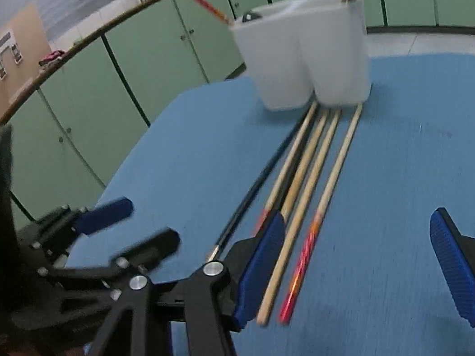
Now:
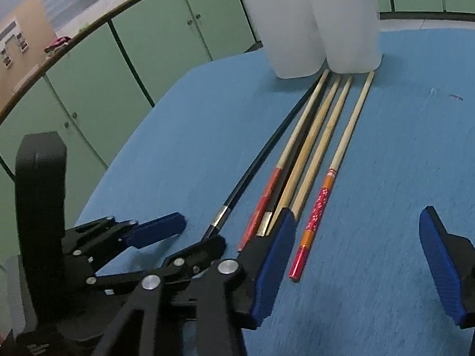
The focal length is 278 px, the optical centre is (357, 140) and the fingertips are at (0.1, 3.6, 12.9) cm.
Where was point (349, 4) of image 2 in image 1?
[335, 36]
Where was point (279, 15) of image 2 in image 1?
[266, 48]
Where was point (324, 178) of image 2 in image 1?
[313, 218]
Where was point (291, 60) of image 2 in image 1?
[279, 92]
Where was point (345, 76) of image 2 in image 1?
[333, 109]
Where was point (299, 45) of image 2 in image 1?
[287, 77]
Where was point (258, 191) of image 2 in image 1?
[248, 231]
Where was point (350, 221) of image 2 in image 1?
[341, 262]
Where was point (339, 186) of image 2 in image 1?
[328, 227]
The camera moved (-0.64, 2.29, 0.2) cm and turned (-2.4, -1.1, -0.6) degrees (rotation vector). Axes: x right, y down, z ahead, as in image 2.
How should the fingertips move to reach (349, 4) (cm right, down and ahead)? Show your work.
Match in image 1: (335, 36)
Lens distortion: too large to triangulate
Depth: about 25.0 cm
Right of the camera: about -0.8 cm
Down from the camera: about -13.4 cm
From the fingertips = (right, down, depth) - fingertips = (-0.8, -13.4, 25.0) - (0.1, 3.6, 12.9) = (-0.9, -17.0, 12.1) cm
Between the fingers? no
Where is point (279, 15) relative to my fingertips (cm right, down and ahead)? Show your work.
Match in image 1: (266, 48)
Lens distortion: too large to triangulate
Depth: about 26.9 cm
Right of the camera: about -8.3 cm
Down from the camera: about -13.4 cm
From the fingertips = (right, down, depth) - fingertips = (-8.3, -13.4, 26.9) - (0.1, 3.6, 12.9) = (-8.4, -17.0, 14.0) cm
Between the fingers? no
